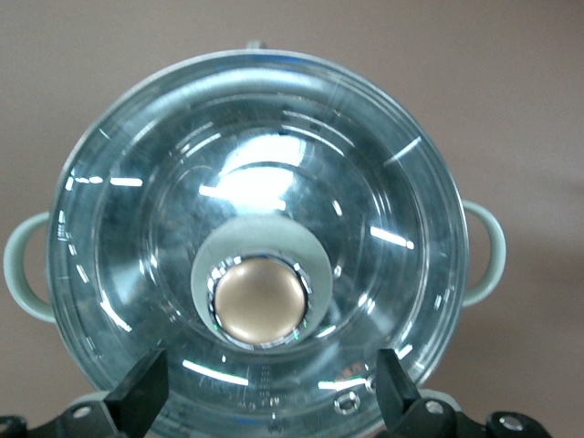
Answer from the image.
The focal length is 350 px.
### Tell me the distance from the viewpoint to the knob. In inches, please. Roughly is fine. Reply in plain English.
Its depth is about 6 inches.

